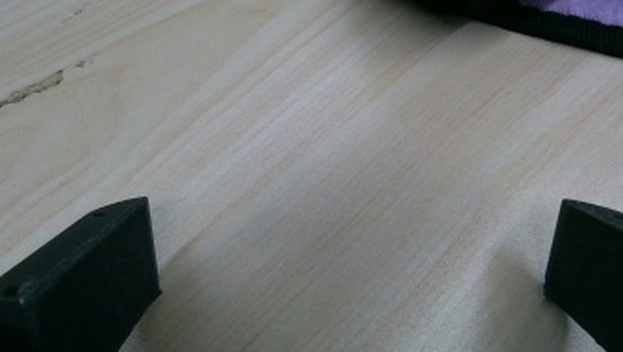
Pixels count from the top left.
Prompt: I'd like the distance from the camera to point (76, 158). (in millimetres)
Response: The depth is 112 millimetres.

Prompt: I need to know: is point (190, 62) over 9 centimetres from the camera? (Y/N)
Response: Y

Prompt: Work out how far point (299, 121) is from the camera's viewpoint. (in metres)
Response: The camera is 0.118 metres from point (299, 121).

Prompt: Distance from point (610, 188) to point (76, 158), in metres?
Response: Somewhere around 0.146 metres.

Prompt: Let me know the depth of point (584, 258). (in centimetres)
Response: I'd say 7.1 centimetres.

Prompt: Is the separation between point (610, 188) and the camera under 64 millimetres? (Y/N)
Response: N

